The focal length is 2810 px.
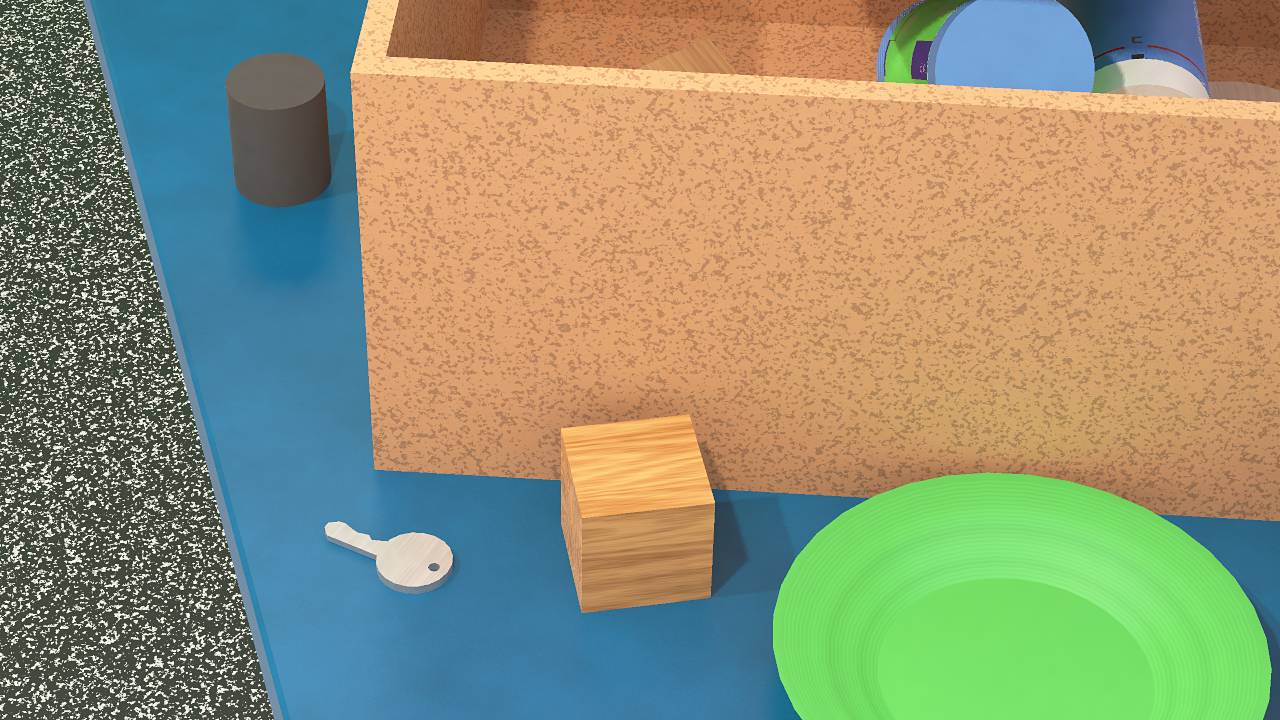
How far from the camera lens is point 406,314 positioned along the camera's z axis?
947mm

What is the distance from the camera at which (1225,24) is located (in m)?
1.193

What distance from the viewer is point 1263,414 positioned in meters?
0.951

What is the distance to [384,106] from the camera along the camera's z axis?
892 millimetres

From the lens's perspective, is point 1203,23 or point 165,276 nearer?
point 165,276

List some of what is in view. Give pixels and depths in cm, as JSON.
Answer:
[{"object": "cylinder", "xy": [279, 129], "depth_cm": 108.4}, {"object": "key", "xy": [400, 557], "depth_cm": 95.7}]

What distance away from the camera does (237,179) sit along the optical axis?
111.2cm

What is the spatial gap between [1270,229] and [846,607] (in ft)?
0.605

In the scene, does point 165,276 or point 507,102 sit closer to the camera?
point 507,102

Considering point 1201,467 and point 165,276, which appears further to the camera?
point 165,276

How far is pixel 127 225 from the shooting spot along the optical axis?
2245 millimetres

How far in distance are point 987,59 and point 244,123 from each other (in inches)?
11.51

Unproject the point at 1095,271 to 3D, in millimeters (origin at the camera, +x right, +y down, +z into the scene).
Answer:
(148, -29, 916)

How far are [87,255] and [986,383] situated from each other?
1383 millimetres

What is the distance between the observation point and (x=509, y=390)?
966mm

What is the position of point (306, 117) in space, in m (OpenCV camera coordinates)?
(-0.129, -0.094, 1.087)

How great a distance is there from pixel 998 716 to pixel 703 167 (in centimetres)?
20.0

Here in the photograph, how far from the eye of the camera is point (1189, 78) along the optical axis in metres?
1.038
